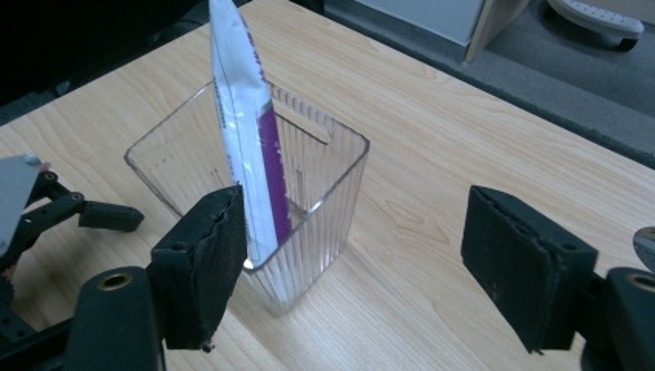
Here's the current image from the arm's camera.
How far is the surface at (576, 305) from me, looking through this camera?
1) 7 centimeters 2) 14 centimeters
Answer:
1)
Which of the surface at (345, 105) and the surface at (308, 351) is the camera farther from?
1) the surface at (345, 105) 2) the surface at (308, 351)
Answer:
1)
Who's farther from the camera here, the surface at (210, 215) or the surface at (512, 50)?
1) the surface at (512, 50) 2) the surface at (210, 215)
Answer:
1)
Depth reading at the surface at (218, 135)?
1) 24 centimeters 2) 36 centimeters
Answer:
1)
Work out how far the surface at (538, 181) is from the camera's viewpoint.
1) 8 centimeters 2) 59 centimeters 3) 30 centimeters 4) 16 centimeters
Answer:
3)
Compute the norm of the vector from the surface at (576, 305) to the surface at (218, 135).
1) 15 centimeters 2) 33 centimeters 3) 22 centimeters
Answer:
3)
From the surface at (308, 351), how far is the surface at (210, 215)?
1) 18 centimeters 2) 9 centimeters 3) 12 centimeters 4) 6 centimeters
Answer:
1)
